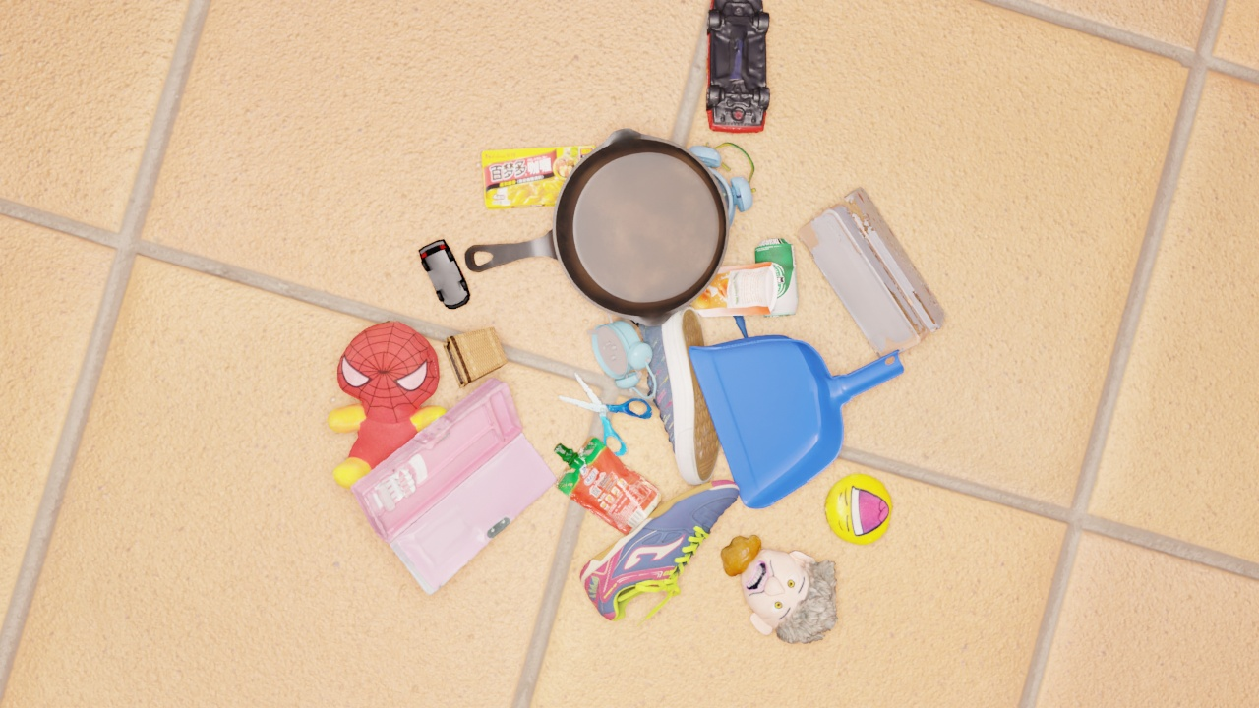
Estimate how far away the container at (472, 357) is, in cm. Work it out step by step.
Opposite edges: (451, 363), (501, 343)
Actual span across the line of sight ≈ 6.9 cm
Span in the image = √((501 − 451)² + (363 − 343)²) = 54 px
Focal length ≈ 900 px
Depth = focal length × actual span / span in the image = 900 × 6.9 / 54 = 115.0 cm
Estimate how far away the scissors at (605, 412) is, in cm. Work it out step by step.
Opposite edges: (558, 397), (626, 451)
Actual span across the line of sight ≈ 11.6 cm
Span in the image = √((626 − 558)² + (451 − 397)²) = 87 px
Depth = focal length × actual span / span in the image = 900 × 11.6 / 87 = 120.0 cm
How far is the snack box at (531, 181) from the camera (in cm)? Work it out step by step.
Opposite edges: (481, 154), (594, 148)
Actual span across the line of sight ≈ 15.2 cm
Span in the image = √((594 − 481)² + (154 − 148)²) = 113 px
Depth = focal length × actual span / span in the image = 900 × 15.2 / 113 = 121.1 cm
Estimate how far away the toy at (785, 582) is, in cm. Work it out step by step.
Opposite edges: (725, 572), (835, 572)
Actual span across the line of sight ≈ 14.6 cm
Span in the image = 835 − 725 = 110 px
Depth = focal length × actual span / span in the image = 900 × 14.6 / 110 = 119.5 cm
